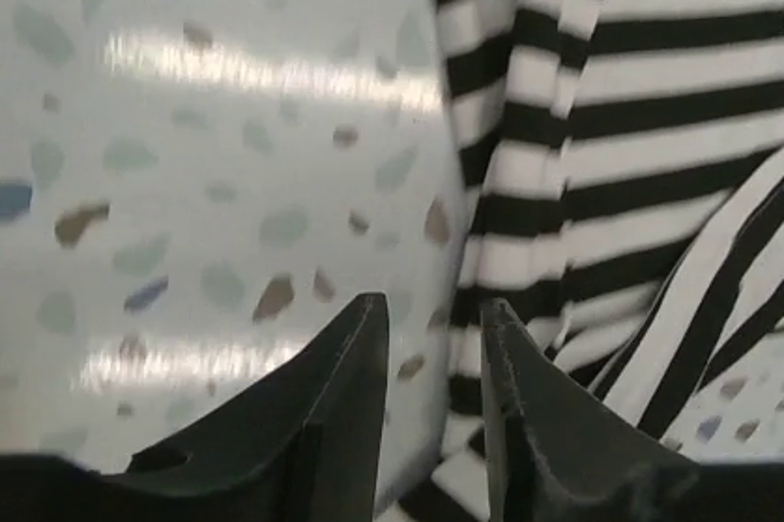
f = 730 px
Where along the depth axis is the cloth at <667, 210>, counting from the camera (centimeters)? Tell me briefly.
Maybe 37.6 cm.
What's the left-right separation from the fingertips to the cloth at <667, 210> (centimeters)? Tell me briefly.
Best guess: 11.0 cm right.
